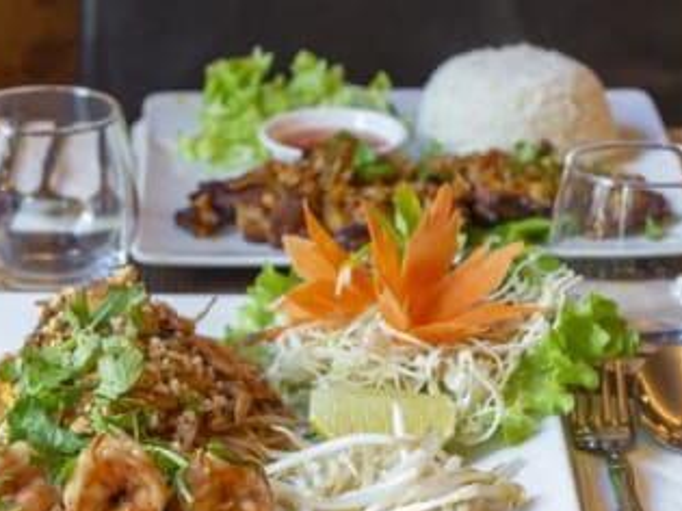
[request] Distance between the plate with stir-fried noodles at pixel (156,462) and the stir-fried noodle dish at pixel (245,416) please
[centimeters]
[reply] Estimated: 8.7 cm.
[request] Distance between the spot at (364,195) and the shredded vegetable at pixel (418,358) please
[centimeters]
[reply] Estimated: 22.5 cm.
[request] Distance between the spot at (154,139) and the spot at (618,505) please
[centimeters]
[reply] Estimated: 51.0 cm.
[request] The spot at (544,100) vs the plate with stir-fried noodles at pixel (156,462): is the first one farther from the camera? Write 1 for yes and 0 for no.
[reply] 1
